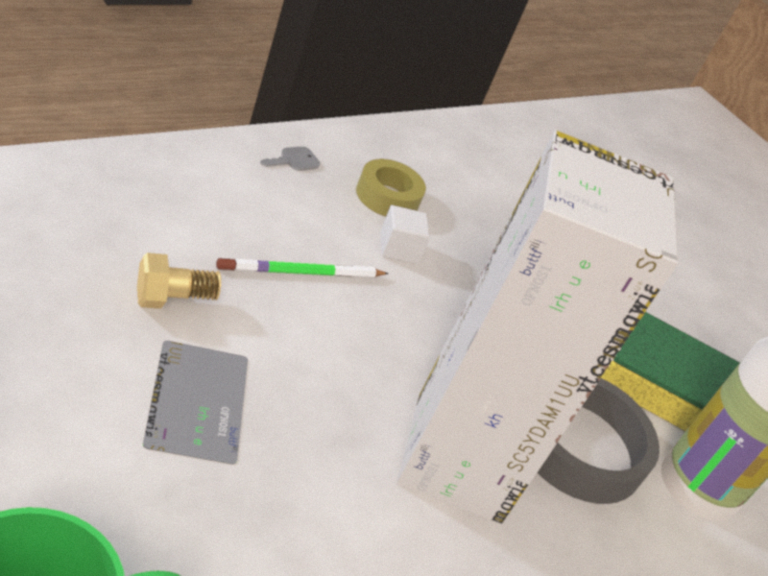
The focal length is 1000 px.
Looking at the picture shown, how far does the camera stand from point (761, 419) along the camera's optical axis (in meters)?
0.60

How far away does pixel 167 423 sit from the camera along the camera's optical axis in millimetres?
577

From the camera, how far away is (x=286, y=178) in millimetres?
791

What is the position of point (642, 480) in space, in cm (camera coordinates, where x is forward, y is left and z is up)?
(64.3, -16.6, -12.3)

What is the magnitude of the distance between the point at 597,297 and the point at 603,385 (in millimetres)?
216

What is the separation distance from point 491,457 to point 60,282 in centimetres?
29.0

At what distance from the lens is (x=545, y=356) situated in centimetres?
51.8

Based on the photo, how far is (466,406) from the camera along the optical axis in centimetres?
55.0

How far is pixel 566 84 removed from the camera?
3.32 metres

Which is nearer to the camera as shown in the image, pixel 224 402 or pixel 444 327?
pixel 224 402

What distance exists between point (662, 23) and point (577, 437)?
3.66 metres

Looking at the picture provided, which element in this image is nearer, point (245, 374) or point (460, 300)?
point (245, 374)

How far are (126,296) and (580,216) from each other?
312 millimetres

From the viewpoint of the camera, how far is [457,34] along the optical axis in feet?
8.02

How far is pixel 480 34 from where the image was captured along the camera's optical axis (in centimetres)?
249.0

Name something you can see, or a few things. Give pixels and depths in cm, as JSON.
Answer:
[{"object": "box", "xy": [540, 324], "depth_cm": 50.6}]

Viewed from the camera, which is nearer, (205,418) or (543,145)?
(205,418)

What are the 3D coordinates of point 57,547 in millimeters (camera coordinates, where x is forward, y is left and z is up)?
(422, 138, -109)
